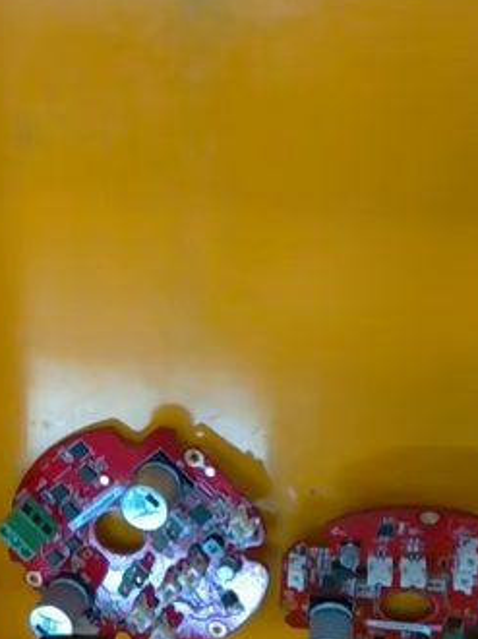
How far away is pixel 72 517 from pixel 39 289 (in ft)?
0.266

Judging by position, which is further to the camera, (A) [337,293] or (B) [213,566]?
(B) [213,566]

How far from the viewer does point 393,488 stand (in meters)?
0.254

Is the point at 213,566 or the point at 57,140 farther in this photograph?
the point at 213,566

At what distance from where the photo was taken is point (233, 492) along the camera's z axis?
9.87 inches

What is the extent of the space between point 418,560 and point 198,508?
0.245 ft

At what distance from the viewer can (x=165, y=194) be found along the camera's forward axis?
0.216 meters

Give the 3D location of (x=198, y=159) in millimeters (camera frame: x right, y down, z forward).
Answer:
(-11, -44, 210)

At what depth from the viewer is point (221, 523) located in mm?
255

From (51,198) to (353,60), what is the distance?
9.3cm

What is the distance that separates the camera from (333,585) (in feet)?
0.862

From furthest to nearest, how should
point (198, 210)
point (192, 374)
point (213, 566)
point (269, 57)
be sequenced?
point (213, 566), point (192, 374), point (198, 210), point (269, 57)

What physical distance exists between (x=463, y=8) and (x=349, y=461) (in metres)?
0.143

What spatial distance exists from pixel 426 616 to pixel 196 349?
0.425 ft

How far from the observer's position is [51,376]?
9.77 inches

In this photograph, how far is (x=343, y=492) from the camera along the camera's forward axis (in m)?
0.256

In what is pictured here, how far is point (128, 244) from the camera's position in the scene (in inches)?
8.84

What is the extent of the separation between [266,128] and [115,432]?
112 millimetres

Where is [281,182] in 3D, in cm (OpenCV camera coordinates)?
(1.2, -3.8, 21.1)

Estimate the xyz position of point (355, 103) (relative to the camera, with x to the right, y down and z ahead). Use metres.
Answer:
(0.031, -0.057, 0.199)

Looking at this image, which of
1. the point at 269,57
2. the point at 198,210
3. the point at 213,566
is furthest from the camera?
the point at 213,566

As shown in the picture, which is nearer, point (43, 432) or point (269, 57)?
point (269, 57)

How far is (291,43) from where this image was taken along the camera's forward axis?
0.636ft
